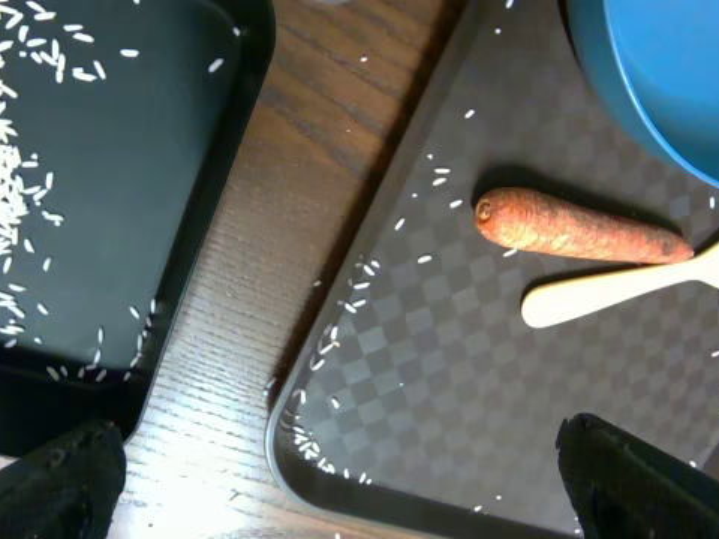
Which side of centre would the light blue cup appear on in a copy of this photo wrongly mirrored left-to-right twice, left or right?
right

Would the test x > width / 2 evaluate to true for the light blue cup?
yes

